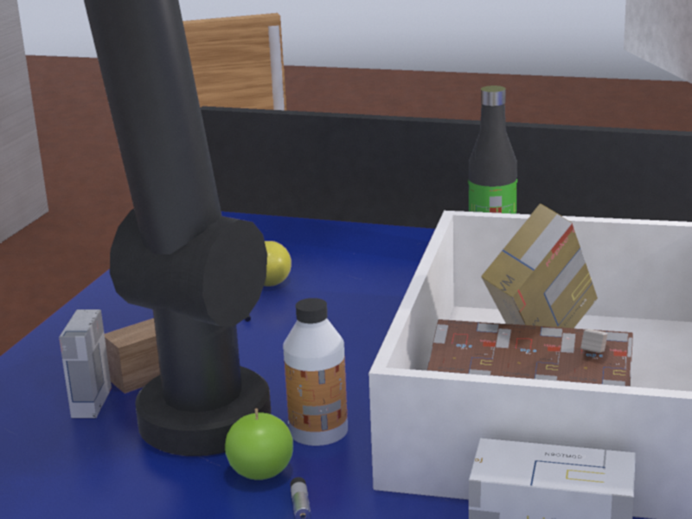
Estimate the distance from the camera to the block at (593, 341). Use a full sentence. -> In camera coordinates, the block at (593, 341) has a depth of 1.13 m.
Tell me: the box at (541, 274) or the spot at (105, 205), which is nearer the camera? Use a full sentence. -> Out of the box at (541, 274) and the spot at (105, 205), closest to the camera is the box at (541, 274).
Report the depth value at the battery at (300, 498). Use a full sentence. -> The range from the camera to the battery at (300, 498) is 1.05 m.
